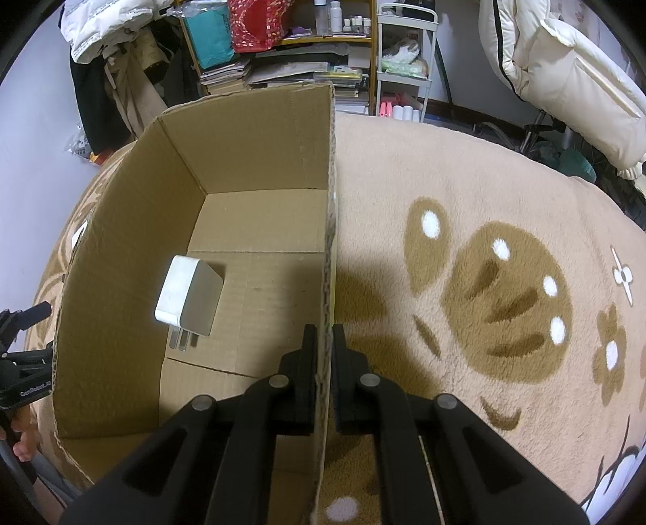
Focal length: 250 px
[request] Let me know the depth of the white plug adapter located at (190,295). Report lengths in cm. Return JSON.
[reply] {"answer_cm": 15.0}
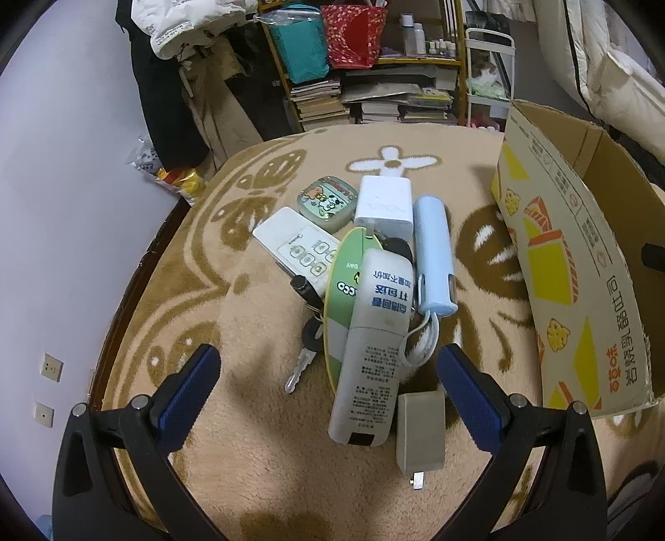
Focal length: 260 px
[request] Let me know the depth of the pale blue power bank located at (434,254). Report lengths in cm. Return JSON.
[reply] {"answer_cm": 19.0}
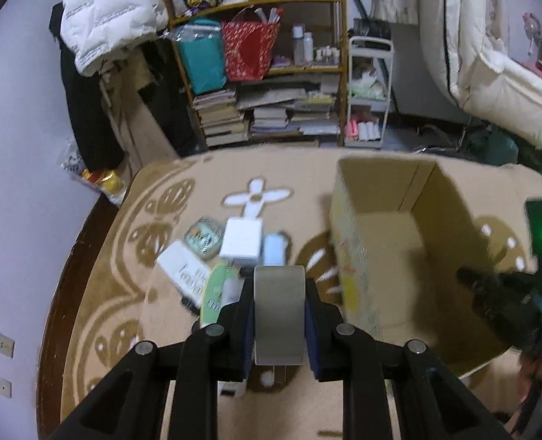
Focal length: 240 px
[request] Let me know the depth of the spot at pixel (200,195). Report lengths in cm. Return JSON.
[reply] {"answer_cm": 42.1}
